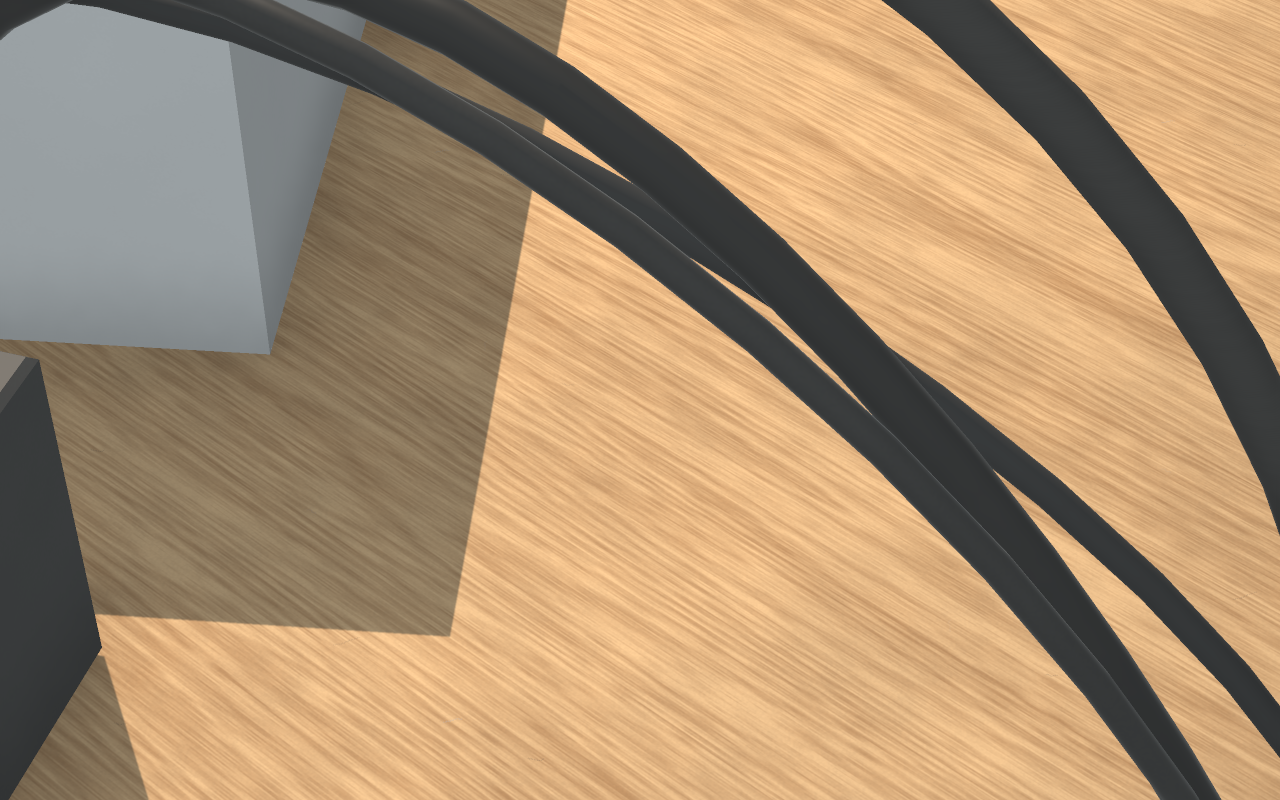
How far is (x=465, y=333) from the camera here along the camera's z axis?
0.731 meters

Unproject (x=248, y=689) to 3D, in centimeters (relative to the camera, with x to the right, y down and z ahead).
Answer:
(-10.0, 7.4, 63.0)

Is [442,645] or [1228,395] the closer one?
[1228,395]

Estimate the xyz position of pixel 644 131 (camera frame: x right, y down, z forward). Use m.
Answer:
(0.001, -0.042, 0.388)

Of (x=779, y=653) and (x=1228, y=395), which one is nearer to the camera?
(x=1228, y=395)

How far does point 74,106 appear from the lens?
668 mm

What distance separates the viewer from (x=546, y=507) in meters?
0.678

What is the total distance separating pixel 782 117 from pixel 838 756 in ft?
0.874

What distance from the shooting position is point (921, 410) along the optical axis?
15.61 inches

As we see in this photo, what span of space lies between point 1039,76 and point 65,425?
15.30 inches

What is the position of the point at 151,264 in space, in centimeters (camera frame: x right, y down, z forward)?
(-13.9, -3.9, 70.4)

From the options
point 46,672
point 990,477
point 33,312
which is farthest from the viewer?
point 33,312

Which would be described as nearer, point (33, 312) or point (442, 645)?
point (442, 645)

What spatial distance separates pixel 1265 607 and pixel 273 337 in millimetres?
292

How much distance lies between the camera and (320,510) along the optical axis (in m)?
0.677

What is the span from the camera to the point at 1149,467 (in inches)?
27.18

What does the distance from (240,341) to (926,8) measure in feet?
1.234

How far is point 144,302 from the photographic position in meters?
0.714

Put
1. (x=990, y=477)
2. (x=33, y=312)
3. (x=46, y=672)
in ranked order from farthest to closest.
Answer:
1. (x=33, y=312)
2. (x=46, y=672)
3. (x=990, y=477)

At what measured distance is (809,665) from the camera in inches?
25.07

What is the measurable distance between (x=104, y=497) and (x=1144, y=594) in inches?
12.88

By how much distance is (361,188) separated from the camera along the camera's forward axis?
2.566 ft

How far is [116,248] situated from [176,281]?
1.9 centimetres
